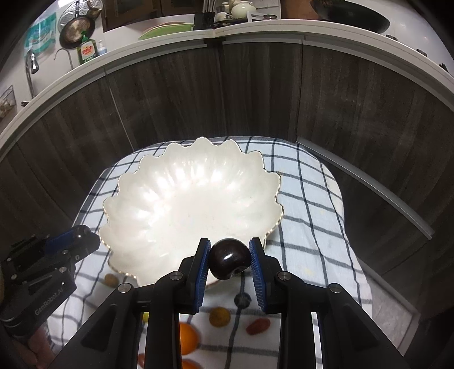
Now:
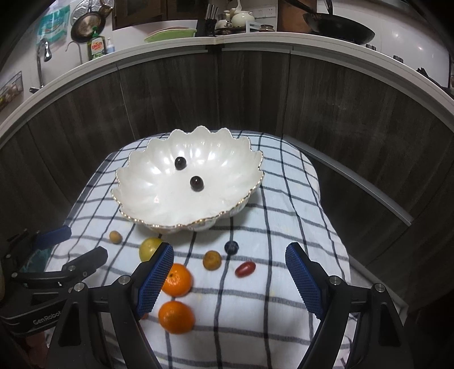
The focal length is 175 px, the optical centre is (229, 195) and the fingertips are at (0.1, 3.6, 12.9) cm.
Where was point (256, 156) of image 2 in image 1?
[272, 181]
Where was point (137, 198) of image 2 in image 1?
[130, 233]
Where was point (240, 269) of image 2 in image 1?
[252, 326]
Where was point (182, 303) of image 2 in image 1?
[189, 359]
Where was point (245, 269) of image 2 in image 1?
[258, 326]
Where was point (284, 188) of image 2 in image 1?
[305, 216]
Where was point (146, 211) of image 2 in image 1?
[142, 251]
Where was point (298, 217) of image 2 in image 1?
[322, 256]
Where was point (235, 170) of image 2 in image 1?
[245, 194]
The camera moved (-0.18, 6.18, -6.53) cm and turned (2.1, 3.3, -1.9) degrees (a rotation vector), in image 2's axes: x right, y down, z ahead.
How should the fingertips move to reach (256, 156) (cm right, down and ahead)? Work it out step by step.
Same point in image 1: (272, 181)
Lens distortion: small
Corrected for the turn = (272, 181) rotated by (-2.1, -3.3, 1.9) degrees = (262, 189)
Shift in y = 189 - 156 = 33 px
Pixels from centre = 189 - 195 = -6 px
Depth = (focal length × move down - pixels from centre × move ahead) / shift = (175 × 6.18 - (-6) × (-6.53)) / 33 = (1081.5 - 39.18) / 33 = 1042.32 / 33 = 31.6 cm
Right of the camera ≈ 5.0 cm
Down from the camera ≈ -7.1 cm
From the fingertips = (right, down, depth) - fingertips = (5.0, -7.1, 31.6) - (0.1, 3.6, 12.9) = (4.9, -10.7, 18.7) cm
Between the fingers? no
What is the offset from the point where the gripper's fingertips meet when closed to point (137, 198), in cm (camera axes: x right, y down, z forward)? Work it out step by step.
Same point in image 1: (130, 233)
Lens distortion: too large to triangulate
Estimated depth ≈ 30.8 cm
Right of the camera ≈ -18.0 cm
Down from the camera ≈ 0.6 cm
From the fingertips = (right, down, depth) - fingertips = (-18.0, 0.6, 30.8) - (0.1, 3.6, 12.9) = (-18.1, -3.0, 17.9) cm
Between the fingers? no
